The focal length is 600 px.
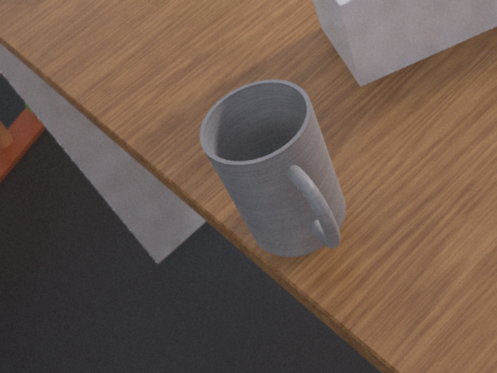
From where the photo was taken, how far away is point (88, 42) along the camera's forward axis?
763 mm

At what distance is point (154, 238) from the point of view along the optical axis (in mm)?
1664

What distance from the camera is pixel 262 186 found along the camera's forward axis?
39.2 cm

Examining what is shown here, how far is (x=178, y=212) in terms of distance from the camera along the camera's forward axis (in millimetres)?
1674

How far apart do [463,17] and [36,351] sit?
150.0 centimetres

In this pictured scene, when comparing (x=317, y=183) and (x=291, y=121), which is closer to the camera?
(x=317, y=183)

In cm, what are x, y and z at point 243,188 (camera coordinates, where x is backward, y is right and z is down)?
(-39.9, -0.3, 0.1)

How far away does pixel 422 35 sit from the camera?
52.3 cm

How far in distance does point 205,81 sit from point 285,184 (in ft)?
0.877

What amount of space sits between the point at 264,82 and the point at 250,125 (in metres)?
0.040

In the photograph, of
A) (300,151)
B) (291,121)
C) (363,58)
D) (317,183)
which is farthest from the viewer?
(363,58)

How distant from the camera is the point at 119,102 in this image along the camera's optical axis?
0.656 metres

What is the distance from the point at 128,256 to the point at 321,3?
1339 mm

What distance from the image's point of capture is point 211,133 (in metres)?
0.422

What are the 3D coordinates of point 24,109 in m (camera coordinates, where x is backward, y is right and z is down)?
(-2.480, -0.919, -0.317)

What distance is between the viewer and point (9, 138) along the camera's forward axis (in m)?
2.316

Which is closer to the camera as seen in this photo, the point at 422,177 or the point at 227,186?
the point at 227,186
